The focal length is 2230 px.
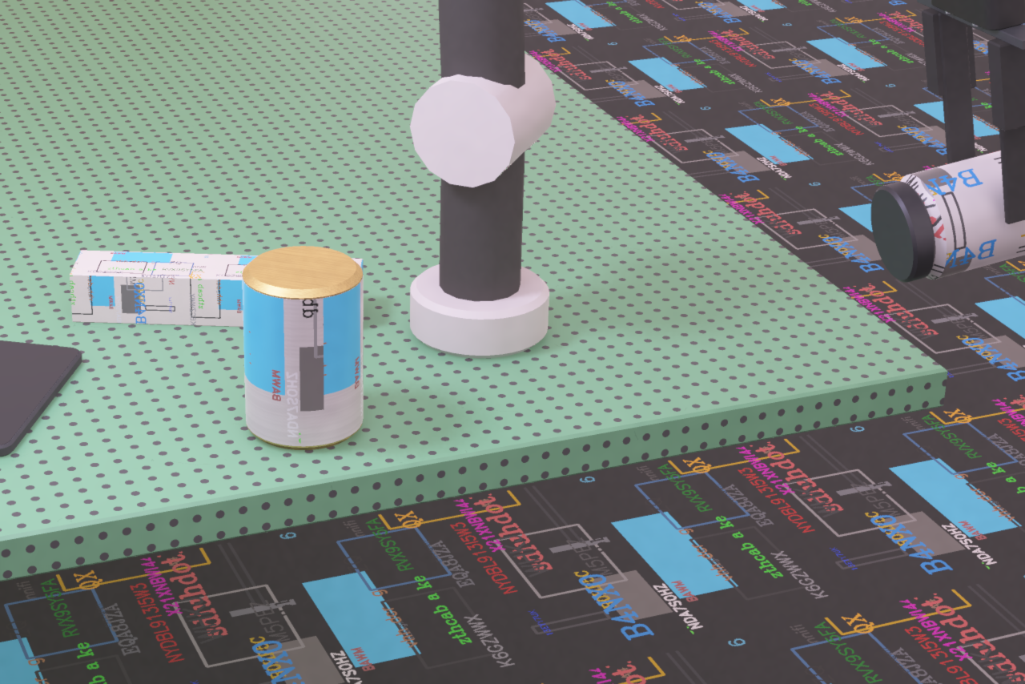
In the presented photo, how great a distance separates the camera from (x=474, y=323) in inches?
59.01

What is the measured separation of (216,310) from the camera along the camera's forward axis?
154.1 centimetres

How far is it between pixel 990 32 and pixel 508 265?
0.37 meters

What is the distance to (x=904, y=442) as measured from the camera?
9.346 ft

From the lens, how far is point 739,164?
372.2cm

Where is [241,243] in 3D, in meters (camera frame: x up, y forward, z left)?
(0.074, 1.679, 0.204)

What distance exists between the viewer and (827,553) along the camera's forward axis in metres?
2.60

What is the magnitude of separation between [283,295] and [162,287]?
0.717ft

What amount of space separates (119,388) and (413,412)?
0.20 metres

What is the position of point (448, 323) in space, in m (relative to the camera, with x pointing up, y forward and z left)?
(0.012, 1.504, 0.043)

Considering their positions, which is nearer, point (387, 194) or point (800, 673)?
point (387, 194)

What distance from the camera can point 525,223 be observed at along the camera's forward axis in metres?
1.73

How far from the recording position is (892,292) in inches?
128.70

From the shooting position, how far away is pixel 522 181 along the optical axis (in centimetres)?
149.8

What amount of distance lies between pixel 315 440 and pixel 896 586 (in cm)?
129.7

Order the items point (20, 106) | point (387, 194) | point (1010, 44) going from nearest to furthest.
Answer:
point (1010, 44)
point (387, 194)
point (20, 106)

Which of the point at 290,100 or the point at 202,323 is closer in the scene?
the point at 202,323
